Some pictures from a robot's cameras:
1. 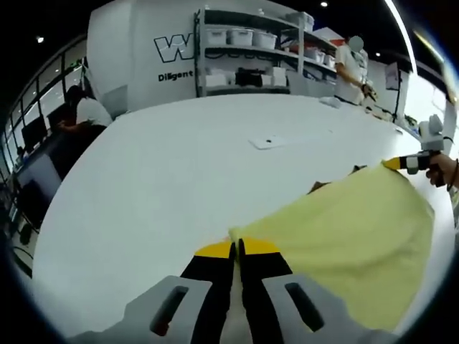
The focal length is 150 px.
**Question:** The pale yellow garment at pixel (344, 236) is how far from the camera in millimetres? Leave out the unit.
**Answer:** 110

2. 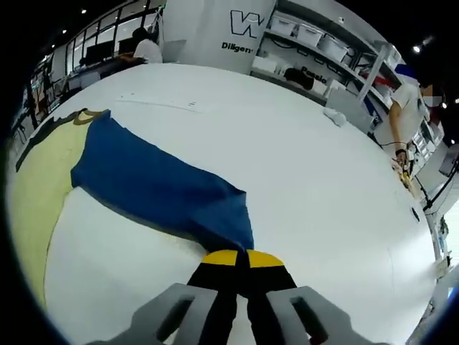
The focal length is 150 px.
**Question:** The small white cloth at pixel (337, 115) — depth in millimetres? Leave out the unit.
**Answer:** 527

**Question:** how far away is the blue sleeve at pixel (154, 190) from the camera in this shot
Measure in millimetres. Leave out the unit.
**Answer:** 145

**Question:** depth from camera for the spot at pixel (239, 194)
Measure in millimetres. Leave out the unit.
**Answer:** 168

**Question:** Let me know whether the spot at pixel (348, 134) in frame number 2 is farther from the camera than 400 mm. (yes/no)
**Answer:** yes

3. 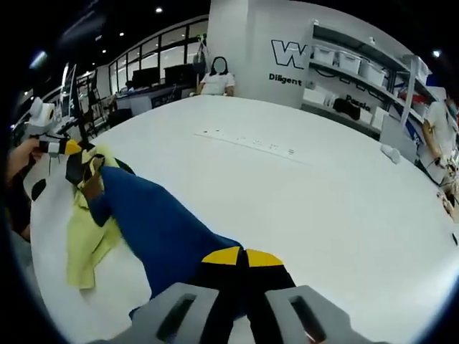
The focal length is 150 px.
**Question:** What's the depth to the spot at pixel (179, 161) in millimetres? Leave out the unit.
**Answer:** 281

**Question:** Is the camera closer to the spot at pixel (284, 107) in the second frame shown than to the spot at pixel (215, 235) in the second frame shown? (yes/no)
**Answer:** no

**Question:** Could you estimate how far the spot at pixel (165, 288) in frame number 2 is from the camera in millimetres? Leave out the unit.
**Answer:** 93

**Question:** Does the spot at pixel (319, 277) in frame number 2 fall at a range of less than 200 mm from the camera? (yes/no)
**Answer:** yes

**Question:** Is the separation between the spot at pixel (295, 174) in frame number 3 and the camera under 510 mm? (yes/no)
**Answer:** yes

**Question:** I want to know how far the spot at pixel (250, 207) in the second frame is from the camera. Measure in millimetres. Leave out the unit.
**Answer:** 169

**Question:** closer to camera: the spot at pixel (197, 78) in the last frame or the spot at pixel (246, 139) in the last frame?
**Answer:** spot at pixel (246, 139) in the last frame

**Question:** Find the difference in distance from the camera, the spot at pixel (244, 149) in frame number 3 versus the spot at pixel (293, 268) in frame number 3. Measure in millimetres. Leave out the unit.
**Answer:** 190

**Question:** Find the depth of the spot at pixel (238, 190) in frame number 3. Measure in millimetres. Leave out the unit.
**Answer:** 229

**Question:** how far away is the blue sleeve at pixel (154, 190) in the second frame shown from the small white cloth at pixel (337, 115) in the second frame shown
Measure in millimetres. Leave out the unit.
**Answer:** 729

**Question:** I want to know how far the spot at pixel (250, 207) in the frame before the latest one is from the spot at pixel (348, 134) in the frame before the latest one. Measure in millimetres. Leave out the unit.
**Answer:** 638

